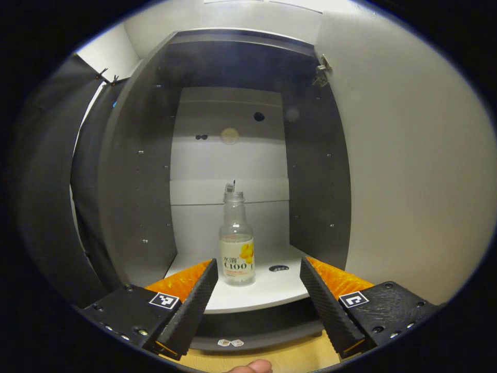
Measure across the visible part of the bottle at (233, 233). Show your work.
Physical span ≈ 5.9 cm
Endpoints: (219, 234), (253, 232)
Apparent span = √((253 − 219)² + (234 − 232)²) = 34 px
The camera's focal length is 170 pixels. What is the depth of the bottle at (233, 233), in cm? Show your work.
Distance = focal length × physical span ÷ apparent span = 170 × 5.9 ÷ 34 = 29.5 cm
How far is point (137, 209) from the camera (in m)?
0.208
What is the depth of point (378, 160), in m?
0.192
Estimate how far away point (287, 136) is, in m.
0.488
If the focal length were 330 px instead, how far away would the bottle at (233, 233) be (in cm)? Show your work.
Distance = focal length × physical span ÷ apparent span = 330 × 5.9 ÷ 34 = 57.3 cm
